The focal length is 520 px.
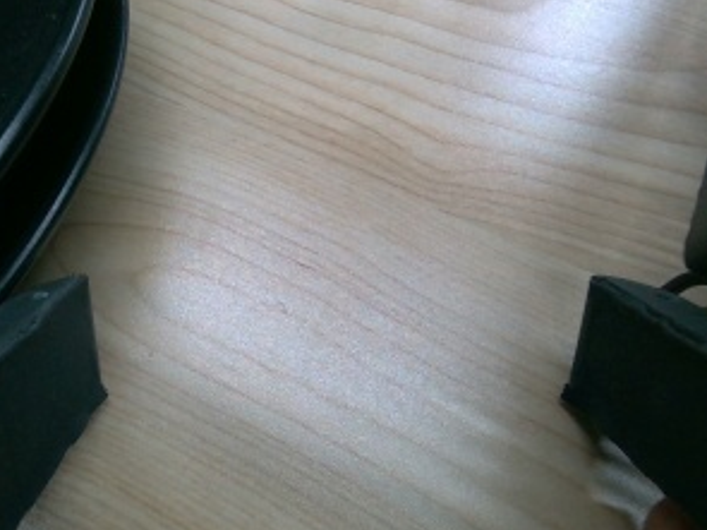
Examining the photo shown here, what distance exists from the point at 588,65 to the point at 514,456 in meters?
0.105

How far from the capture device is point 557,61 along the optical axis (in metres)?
0.145

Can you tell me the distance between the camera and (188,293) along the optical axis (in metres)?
0.104

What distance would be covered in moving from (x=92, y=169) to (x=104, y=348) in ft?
0.147

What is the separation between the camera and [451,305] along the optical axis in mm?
109

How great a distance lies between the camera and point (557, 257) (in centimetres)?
11.6

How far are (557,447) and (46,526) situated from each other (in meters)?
0.090

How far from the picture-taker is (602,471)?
9.7cm

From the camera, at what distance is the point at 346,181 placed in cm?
12.0

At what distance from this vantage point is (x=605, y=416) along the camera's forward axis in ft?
0.277

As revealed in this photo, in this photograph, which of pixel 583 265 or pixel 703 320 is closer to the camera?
pixel 703 320

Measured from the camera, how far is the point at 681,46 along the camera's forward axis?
151mm

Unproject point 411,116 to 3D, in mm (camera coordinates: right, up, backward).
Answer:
(14, 37, -131)

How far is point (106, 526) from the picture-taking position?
8.3cm

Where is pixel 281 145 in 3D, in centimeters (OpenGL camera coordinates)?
(-1.7, 2.9, -12.4)

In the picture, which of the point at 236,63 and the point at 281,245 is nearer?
the point at 281,245

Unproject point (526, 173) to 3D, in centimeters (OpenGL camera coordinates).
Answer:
(3.9, 2.1, -12.6)

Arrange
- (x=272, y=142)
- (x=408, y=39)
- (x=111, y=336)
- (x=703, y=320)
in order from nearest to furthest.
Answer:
(x=703, y=320)
(x=111, y=336)
(x=272, y=142)
(x=408, y=39)

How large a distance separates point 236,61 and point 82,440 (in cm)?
9.9

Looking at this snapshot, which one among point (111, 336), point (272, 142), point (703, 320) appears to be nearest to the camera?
point (703, 320)

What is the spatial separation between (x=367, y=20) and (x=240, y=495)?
0.411 feet

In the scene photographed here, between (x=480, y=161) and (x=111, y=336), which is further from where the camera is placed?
(x=480, y=161)

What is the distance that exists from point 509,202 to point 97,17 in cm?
9.5
